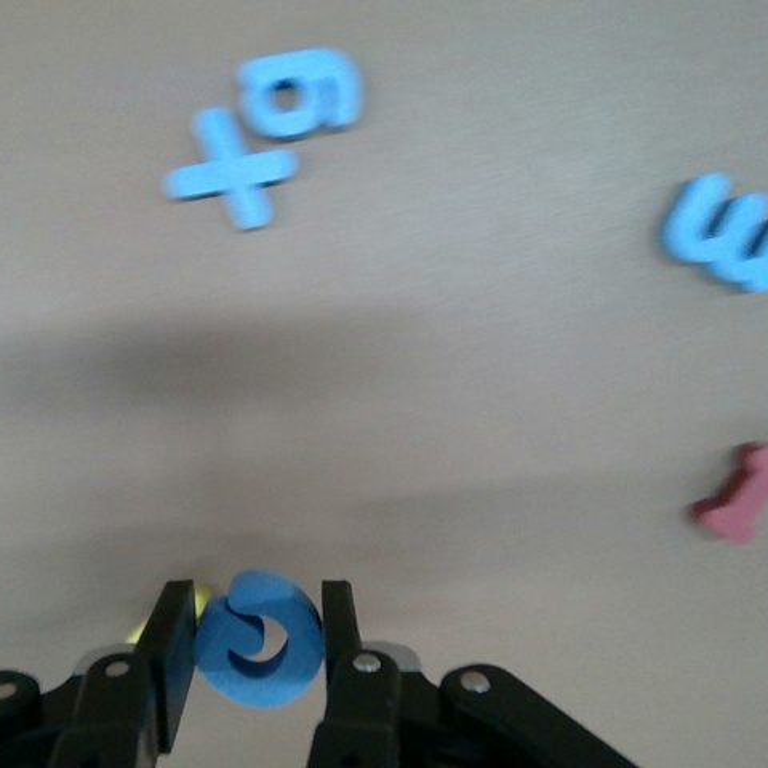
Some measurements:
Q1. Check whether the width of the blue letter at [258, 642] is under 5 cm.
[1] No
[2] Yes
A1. 2

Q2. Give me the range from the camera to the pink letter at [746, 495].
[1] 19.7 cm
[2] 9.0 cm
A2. 1

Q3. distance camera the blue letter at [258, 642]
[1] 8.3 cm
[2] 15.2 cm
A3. 2

